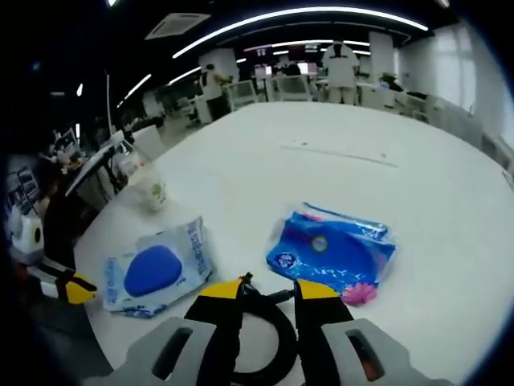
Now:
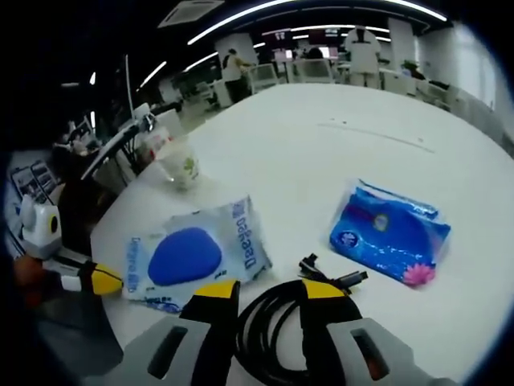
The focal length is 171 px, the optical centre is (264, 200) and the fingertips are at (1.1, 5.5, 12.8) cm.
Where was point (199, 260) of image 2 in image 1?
[164, 272]
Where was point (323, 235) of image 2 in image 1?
[262, 255]
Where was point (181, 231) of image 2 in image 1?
[148, 249]
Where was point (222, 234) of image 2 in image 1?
[180, 249]
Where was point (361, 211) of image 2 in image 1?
[299, 234]
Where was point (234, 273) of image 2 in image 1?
[191, 279]
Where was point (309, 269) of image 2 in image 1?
[246, 286]
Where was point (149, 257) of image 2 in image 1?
[124, 273]
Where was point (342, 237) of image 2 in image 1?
[279, 258]
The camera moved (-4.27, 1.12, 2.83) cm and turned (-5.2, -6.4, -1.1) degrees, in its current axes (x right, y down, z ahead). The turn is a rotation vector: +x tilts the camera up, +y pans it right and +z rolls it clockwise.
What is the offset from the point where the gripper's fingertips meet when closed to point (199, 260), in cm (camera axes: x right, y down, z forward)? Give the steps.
In image 1: (164, 272)
Lens distortion: too large to triangulate
Estimated depth ≈ 17.6 cm
Right of the camera ≈ -7.4 cm
Down from the camera ≈ 6.9 cm
From the fingertips = (right, down, depth) − fingertips = (-7.4, 6.9, 17.6) − (1.1, 5.5, 12.8) = (-8.5, 1.4, 4.8) cm
Would closing now pinch that exact spot? no
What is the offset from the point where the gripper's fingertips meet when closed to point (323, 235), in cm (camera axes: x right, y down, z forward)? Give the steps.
In image 1: (262, 255)
Lens distortion: too large to triangulate
Estimated depth ≈ 17.5 cm
Right of the camera ≈ 6.4 cm
Down from the camera ≈ 3.7 cm
From the fingertips = (right, down, depth) − fingertips = (6.4, 3.7, 17.5) − (1.1, 5.5, 12.8) = (5.3, -1.8, 4.7) cm
Would closing now pinch that exact spot? no
